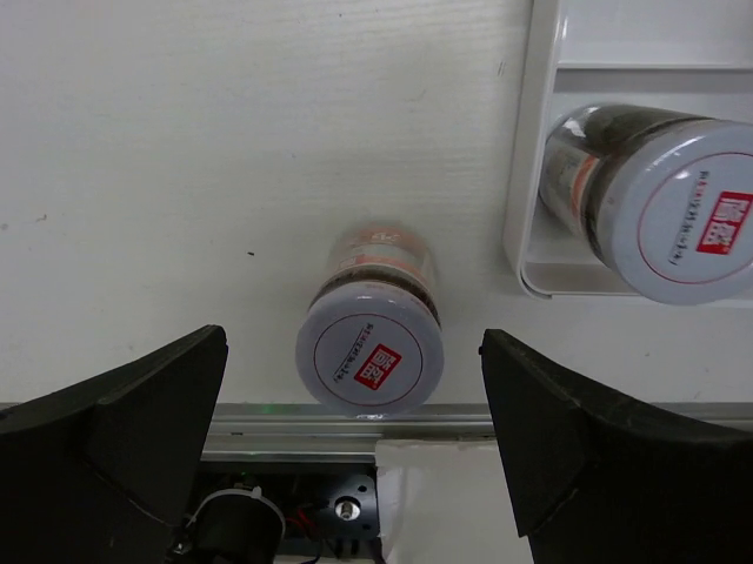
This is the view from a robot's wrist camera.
Where does the tray at [526, 141] sit laterally compared with the fingertips? Answer in inches.
3.1 right

How far apart are the jaw tips and the jar at [370, 353]? Answer in inches. Number only.
1.4

fingertips to the tray at [526, 141], forward component along the tool axis only? Answer in inches. Number only.
4.2

